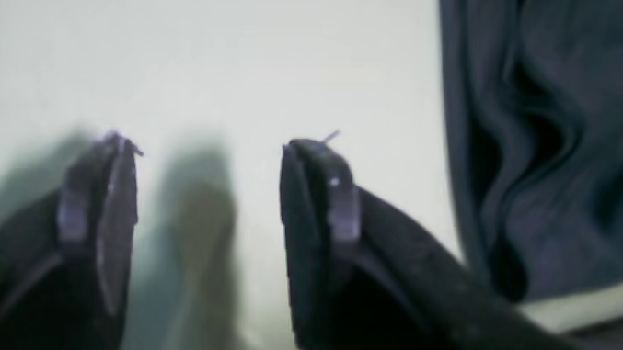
Question: i need the depth for the shirt seen at (x=609, y=76)
In metres, please. Format: JSON
Answer: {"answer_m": 0.210}

Question: Camera-to-surface at (x=595, y=308) range (metres)? Format: JSON
Answer: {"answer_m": 0.221}

Question: Depth of the surface at (x=474, y=226) minus depth of the surface at (x=161, y=165) (metres)? Format: JSON
Answer: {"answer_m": 0.049}

Question: How far back from the lens is the surface at (x=188, y=144) (metres)? Format: JSON
Answer: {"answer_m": 0.144}

Question: From the camera, how far is the surface at (x=441, y=23) (metres)? Format: JSON
Answer: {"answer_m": 0.179}

Question: Distance from the surface at (x=474, y=226) to the shirt seen at (x=609, y=76) (metres)? Format: JSON
Answer: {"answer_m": 0.077}

Question: From where this photo was taken, how far away is the surface at (x=455, y=159) (metres)? Format: JSON
Answer: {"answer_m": 0.185}

